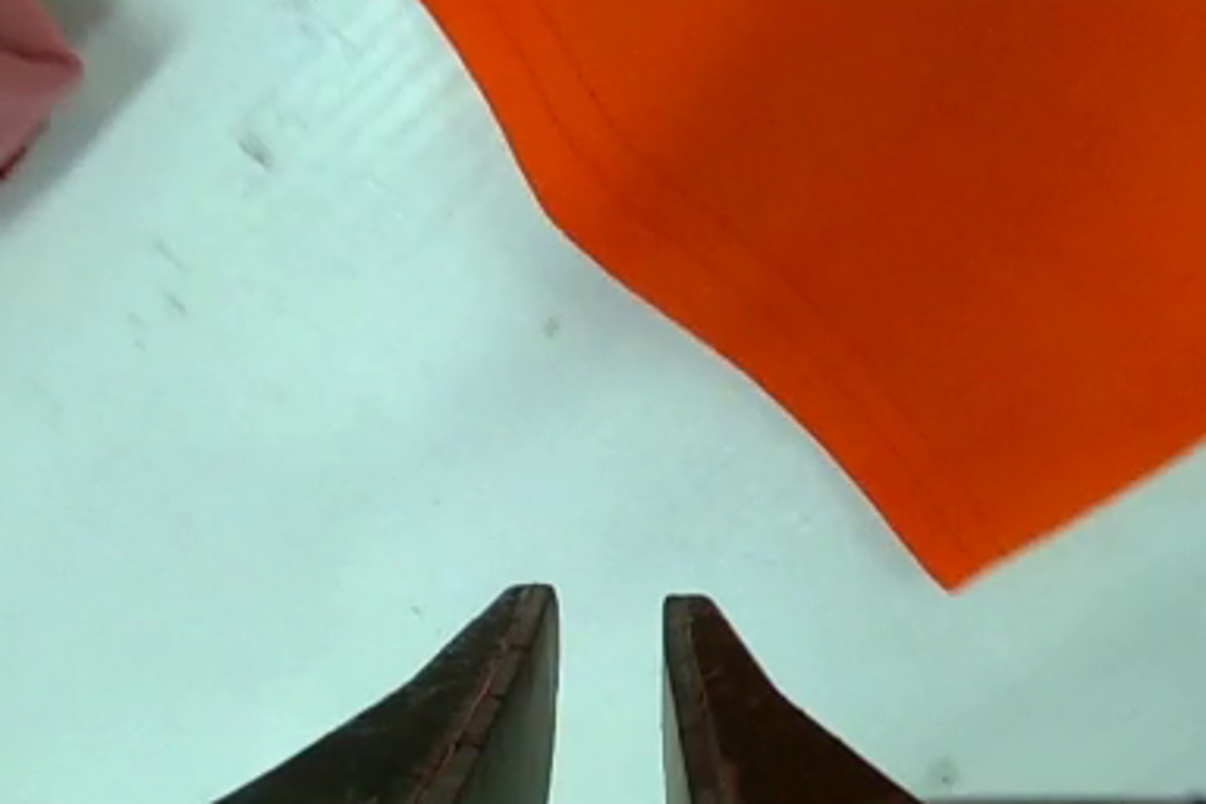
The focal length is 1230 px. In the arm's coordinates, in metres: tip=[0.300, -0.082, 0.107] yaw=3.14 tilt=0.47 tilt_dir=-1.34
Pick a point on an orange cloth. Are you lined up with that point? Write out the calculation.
Orange cloth: pixel (1031, 70)
Where the gripper would land: (682, 365)
Offset right in the picture ≈ 0.057 m
Offset up in the picture ≈ 0.055 m
Picture right, in the arm's axes = (cos(yaw), sin(yaw)) = (cos(3.14), sin(3.14)) = (-1.000, 0.002)
Picture up, in the arm's axes = (-sin(yaw), cos(yaw)) = (-0.002, -1.000)
Move = offset right × picture right + offset up × picture up = 0.057 × (-1.000, 0.002) + 0.055 × (-0.002, -1.000) = (-0.057, -0.055) m
Target = tip + move = (0.300, -0.082) + (-0.057, -0.055) = (0.243, -0.137) m
Distance to move = √((-0.057)² + (-0.055)²) = 0.079 m
Lined up (within 0.02 m)? 0.079 ≥ 0.02, so no
